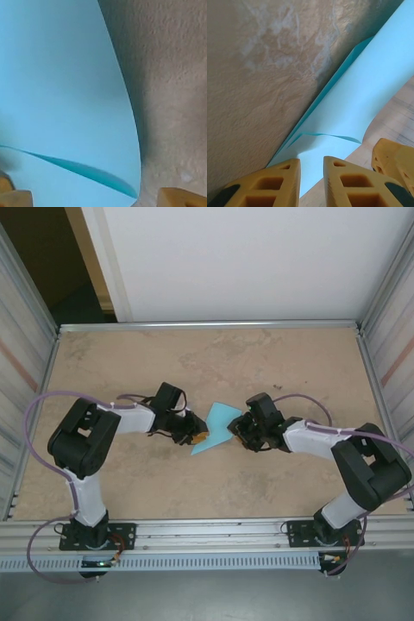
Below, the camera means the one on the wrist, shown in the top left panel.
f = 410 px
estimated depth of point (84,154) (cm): 13
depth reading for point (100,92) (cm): 12
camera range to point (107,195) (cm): 14
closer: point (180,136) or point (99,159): point (180,136)
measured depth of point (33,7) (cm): 12
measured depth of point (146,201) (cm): 13
